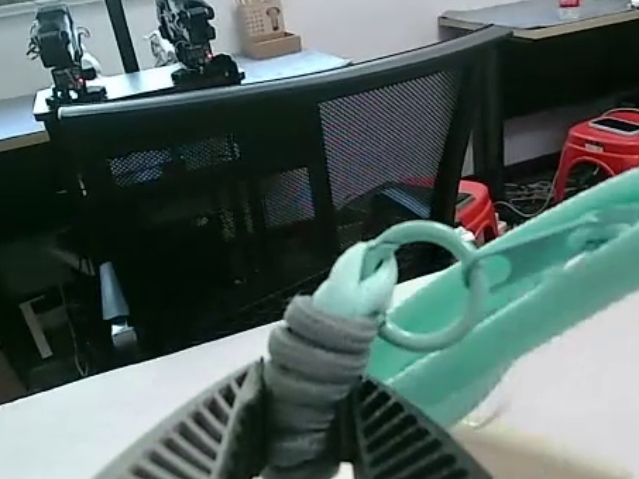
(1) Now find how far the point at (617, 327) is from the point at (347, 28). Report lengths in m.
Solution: ~2.027 m
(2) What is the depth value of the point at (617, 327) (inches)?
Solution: ~17.4 in
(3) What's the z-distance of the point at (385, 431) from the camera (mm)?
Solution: ~102 mm
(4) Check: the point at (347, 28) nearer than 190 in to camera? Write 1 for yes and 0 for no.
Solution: 1
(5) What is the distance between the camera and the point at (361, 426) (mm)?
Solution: ~105 mm
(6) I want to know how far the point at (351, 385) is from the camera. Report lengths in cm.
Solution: ~11.8 cm
